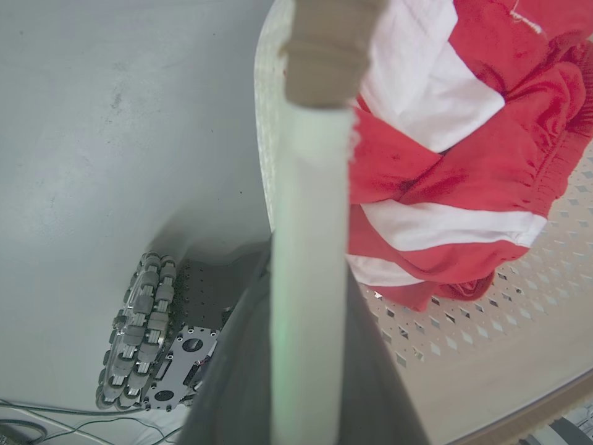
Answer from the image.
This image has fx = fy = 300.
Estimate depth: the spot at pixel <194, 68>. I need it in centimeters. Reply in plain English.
In this image, the depth of the spot at pixel <194, 68> is roughly 38.0 cm.
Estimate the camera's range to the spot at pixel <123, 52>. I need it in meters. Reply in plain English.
The range from the camera to the spot at pixel <123, 52> is 0.350 m.
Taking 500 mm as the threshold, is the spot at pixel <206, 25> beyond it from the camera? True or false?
False
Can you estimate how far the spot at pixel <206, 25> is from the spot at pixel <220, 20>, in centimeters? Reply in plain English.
The distance separating the spot at pixel <220, 20> and the spot at pixel <206, 25> is roughly 1.8 cm.
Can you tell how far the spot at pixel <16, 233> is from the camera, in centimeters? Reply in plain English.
Along the camera's viewing axis, the spot at pixel <16, 233> is 41.5 cm out.
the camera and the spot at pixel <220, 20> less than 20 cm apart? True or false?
False
